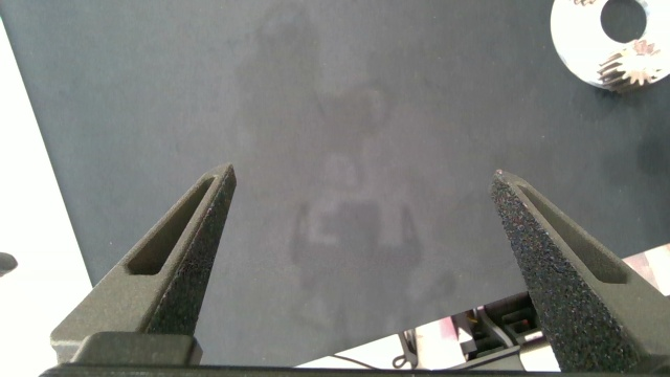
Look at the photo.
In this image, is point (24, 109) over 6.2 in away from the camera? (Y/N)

Y.

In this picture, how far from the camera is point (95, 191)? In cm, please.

~36.5 cm.

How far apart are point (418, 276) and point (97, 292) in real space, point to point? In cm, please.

~32.4 cm.

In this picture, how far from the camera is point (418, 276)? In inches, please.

~14.0 in.

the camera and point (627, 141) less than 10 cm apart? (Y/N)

N.

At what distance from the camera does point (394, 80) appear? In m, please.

~0.351 m.

